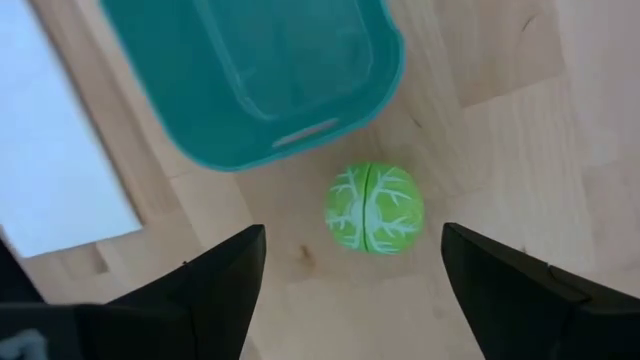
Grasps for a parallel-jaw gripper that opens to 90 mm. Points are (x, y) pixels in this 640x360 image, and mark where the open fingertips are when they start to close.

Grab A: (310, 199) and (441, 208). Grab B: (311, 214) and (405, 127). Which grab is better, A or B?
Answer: A

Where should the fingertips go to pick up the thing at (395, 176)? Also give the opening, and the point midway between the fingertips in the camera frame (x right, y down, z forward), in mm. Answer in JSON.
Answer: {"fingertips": [[311, 186], [440, 203]], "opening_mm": 71, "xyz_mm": [30, 7, 179]}

